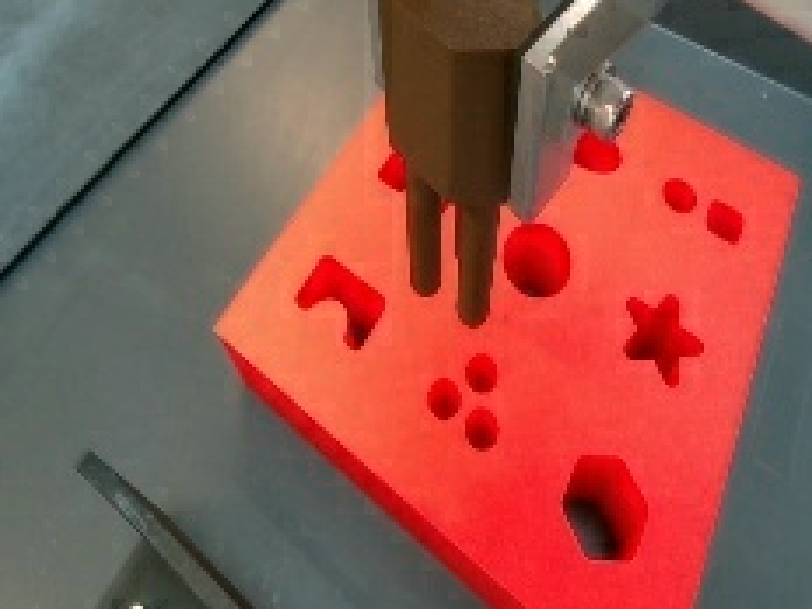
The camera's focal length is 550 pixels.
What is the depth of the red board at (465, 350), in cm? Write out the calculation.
Actual span: about 24.1 cm
Edges: (238, 292), (740, 421)
Span in the image = sqrt((740 - 238)^2 + (421 - 292)^2) = 518 px
Depth = focal length * actual span / span in the image = 550 * 24.1 / 518 = 25.6 cm
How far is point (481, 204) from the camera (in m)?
0.143
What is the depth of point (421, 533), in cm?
25.1
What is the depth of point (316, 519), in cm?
27.3
